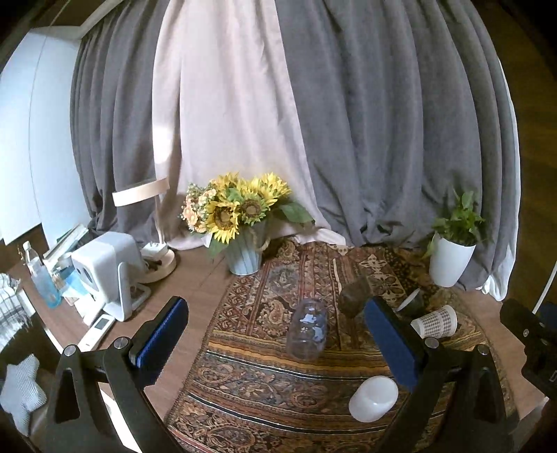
Question: In this image, which is closer: the spot at (366,230) or the spot at (104,319)?
Answer: The spot at (104,319)

Question: Which is closer to where the photo was taken from, the spot at (171,78) or the spot at (159,212)?
Answer: The spot at (171,78)

Question: So is the spot at (131,176) further from the camera than 10 inches, would you say? Write 1 for yes and 0 for no.
Answer: 1

Question: The spot at (159,212) from the spot at (171,78), distance? Roughly is fine.
Answer: About 19 inches

Question: So is the spot at (341,379) further from the camera than 5 inches, would you say? Write 1 for yes and 0 for no.
Answer: 1

Question: What is the distance between the camera and the spot at (216,204)? Roughly is fine.
Answer: About 18 inches

Question: Not the pixel distance, the real one: how far is the spot at (366,230) from the spot at (131,176)? Roughly is fine.
Answer: About 34 inches

